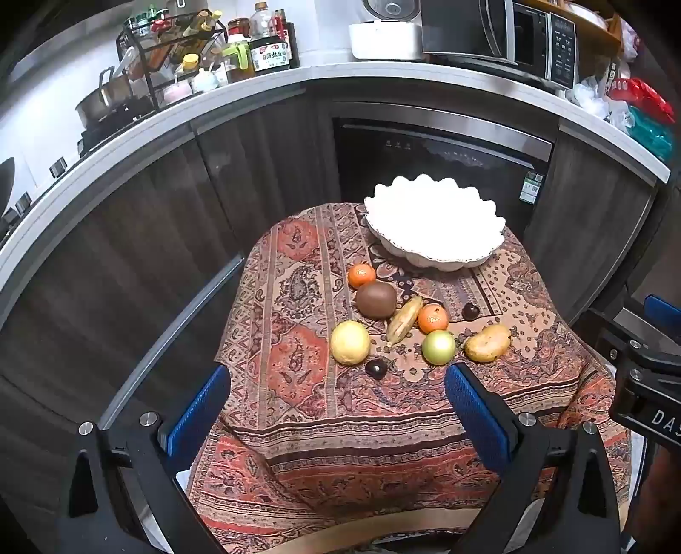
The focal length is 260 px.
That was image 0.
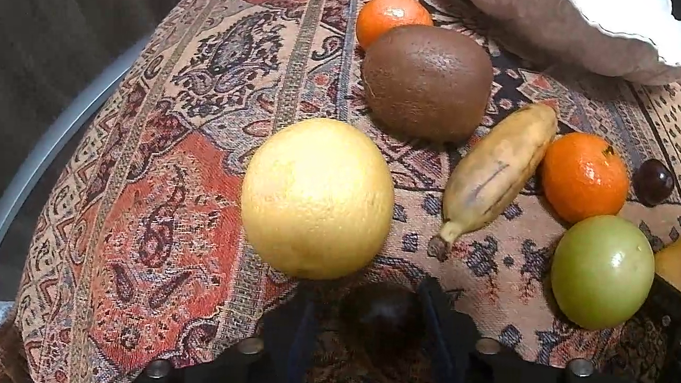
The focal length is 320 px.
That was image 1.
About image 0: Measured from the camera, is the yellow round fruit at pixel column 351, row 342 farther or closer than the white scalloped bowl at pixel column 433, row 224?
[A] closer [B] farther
[A] closer
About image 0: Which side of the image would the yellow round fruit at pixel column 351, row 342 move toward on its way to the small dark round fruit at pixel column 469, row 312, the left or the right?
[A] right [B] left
[A] right
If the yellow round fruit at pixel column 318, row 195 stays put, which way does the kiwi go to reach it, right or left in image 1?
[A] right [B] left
[B] left
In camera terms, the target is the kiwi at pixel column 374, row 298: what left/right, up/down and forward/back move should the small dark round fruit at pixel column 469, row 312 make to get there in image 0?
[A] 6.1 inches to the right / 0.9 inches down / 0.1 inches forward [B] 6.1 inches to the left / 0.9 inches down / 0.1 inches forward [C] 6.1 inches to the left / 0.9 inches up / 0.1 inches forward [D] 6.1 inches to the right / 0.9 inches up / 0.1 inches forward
[C] 6.1 inches to the left / 0.9 inches up / 0.1 inches forward
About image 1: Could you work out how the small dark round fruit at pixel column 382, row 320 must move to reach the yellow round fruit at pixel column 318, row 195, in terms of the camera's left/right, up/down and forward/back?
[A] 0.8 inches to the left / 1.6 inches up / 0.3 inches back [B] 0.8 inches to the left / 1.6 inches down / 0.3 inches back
[A] 0.8 inches to the left / 1.6 inches up / 0.3 inches back
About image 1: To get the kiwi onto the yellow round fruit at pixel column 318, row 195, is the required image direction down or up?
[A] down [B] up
[A] down
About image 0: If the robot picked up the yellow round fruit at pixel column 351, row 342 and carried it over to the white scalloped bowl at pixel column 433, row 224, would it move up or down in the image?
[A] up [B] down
[A] up
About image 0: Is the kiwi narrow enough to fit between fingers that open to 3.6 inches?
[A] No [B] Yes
[B] Yes
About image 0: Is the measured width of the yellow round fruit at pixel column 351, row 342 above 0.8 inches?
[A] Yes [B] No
[A] Yes
